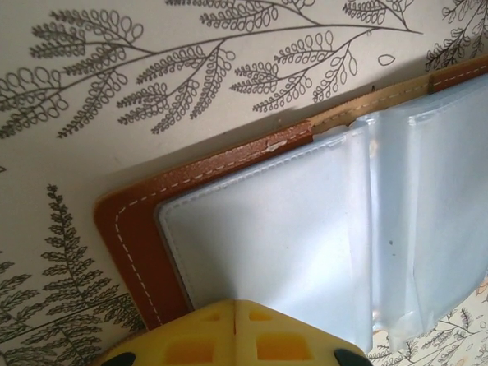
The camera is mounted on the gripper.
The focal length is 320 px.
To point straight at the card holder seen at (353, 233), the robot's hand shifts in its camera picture up.
